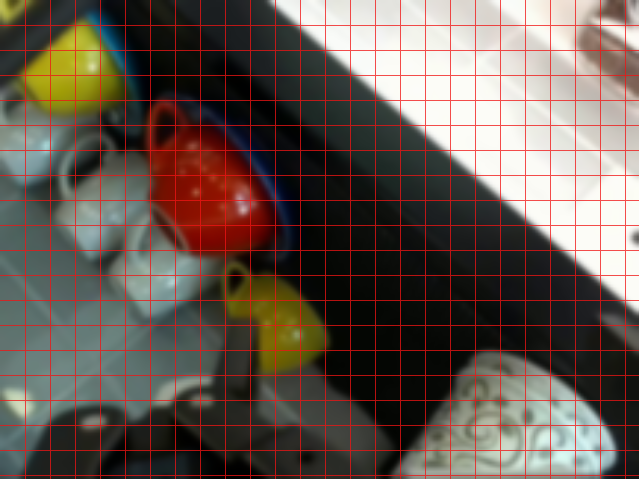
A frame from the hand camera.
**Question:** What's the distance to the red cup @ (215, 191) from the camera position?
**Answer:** 37.6 centimeters

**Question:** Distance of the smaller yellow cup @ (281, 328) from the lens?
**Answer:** 51.1 centimeters

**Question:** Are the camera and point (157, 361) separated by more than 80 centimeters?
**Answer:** no

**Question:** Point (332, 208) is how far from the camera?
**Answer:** 36.7 centimeters

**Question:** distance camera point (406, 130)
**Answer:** 33.4 centimeters

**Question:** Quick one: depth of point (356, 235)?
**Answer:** 36.4 centimeters

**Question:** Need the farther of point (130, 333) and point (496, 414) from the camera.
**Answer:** point (130, 333)

